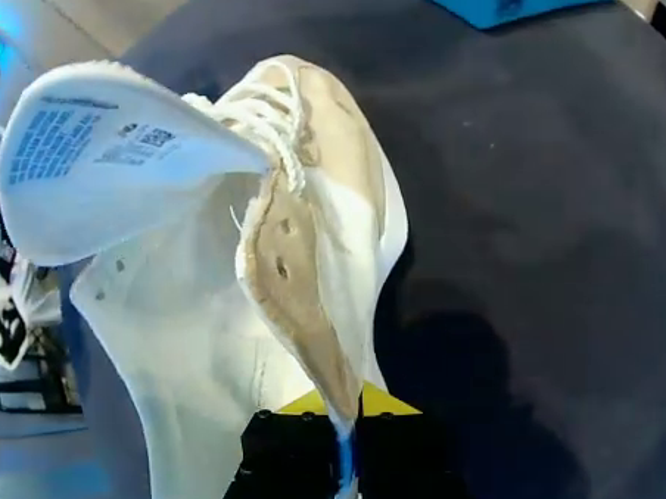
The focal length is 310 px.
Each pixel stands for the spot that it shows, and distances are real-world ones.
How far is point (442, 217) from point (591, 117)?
6.90 inches

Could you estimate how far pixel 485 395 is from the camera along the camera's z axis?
0.536 ft

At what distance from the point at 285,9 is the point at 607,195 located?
429 mm

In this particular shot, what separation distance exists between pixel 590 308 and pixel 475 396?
0.330ft

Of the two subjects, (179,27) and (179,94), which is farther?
(179,27)

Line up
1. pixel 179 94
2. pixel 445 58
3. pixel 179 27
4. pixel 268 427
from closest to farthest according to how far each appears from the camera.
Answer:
1. pixel 268 427
2. pixel 445 58
3. pixel 179 94
4. pixel 179 27

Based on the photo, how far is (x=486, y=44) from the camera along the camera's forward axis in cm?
22.4

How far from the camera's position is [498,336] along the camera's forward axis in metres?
0.170

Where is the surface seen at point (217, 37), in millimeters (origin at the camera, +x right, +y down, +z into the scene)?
(-174, -316, 359)

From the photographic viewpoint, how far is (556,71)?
197 mm

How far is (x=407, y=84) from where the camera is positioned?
0.236m

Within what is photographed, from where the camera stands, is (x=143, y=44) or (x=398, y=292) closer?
(x=398, y=292)

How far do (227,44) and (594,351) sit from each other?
51.2cm

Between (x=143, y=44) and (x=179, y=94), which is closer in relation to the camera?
(x=179, y=94)

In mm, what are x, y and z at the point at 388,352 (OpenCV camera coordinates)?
(35, 66, 189)

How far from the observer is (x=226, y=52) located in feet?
1.099

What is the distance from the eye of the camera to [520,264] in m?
0.177

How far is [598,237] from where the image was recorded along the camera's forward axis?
161 millimetres

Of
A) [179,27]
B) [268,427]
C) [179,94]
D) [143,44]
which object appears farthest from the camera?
[143,44]

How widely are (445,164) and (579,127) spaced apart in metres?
0.130

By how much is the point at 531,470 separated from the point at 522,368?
0.078 m

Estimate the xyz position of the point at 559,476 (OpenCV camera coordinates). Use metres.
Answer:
(0.156, 0.156, 0.127)

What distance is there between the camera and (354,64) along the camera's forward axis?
0.260 meters
